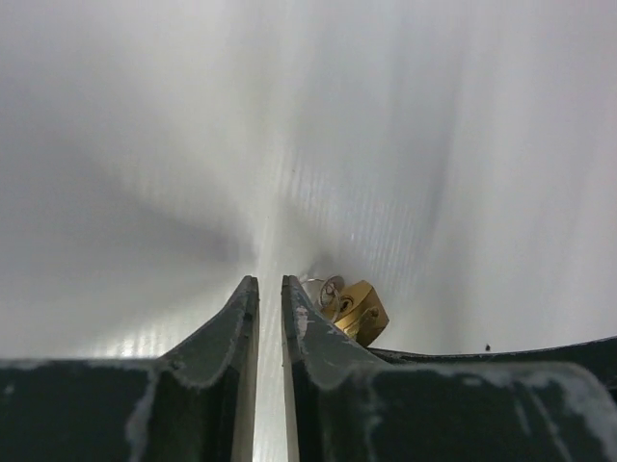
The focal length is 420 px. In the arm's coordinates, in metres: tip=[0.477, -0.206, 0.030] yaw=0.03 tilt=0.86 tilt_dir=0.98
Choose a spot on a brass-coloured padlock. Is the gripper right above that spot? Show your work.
Brass-coloured padlock: pixel (355, 310)
Where the gripper would land: (248, 273)
Offset right in the picture ≈ 0.049 m
Offset up in the picture ≈ -0.024 m
Picture right, in the arm's axes = (cos(yaw), sin(yaw)) = (cos(0.03), sin(0.03)) = (1.000, 0.030)
Picture up, in the arm's axes = (-sin(yaw), cos(yaw)) = (-0.030, 1.000)
Move = offset right · picture right + offset up · picture up = 0.049 · (1.000, 0.030) + (-0.024) · (-0.030, 1.000) = (0.050, -0.023) m
Target = tip + move = (0.477, -0.206) + (0.050, -0.023) = (0.527, -0.229) m
Length of the move = √(0.050² + (-0.023)²) = 0.055 m
Lined up (within 0.02 m)? 0.055 ≥ 0.02, so no
